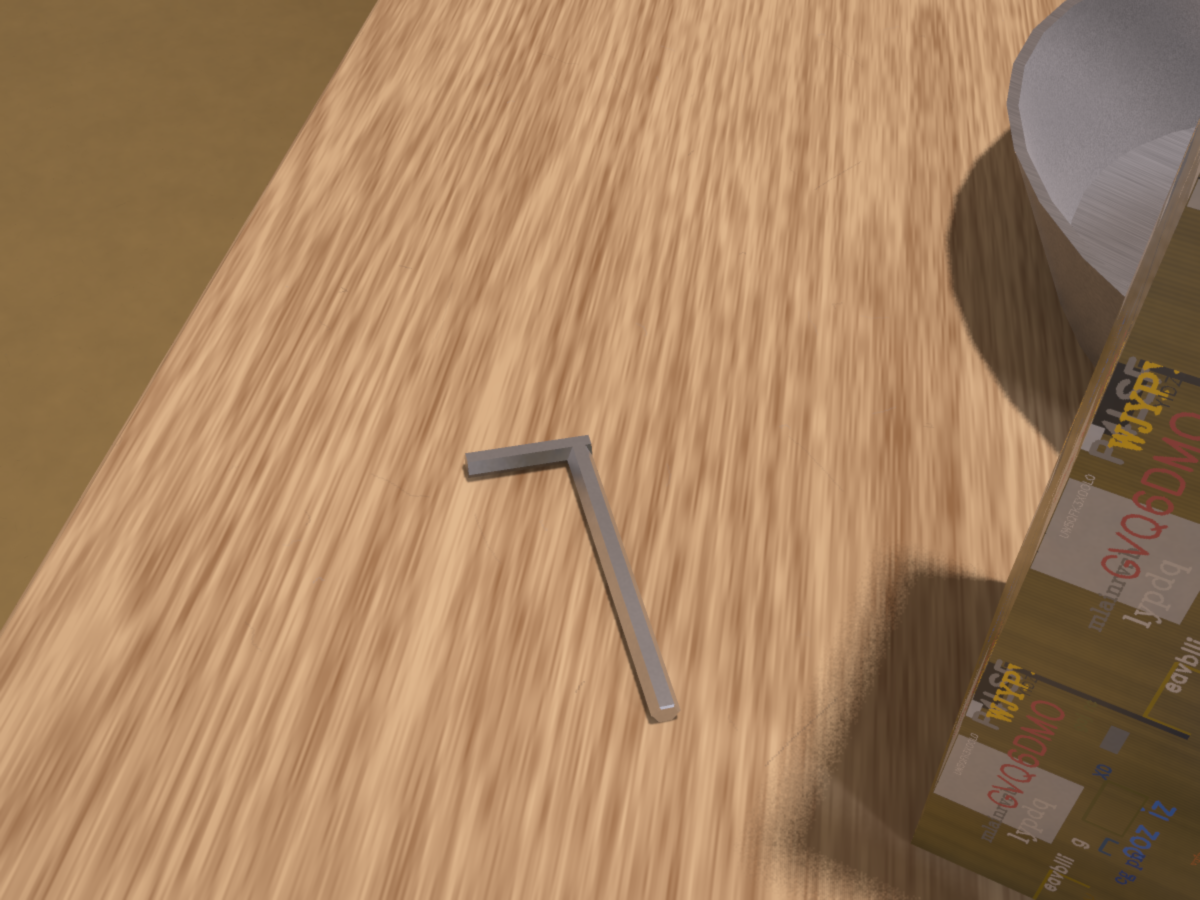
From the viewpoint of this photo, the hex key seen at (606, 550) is 27.4 centimetres away.
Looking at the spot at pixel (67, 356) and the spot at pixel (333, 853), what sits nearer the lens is the spot at pixel (333, 853).
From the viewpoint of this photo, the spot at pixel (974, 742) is 20.9 centimetres away.
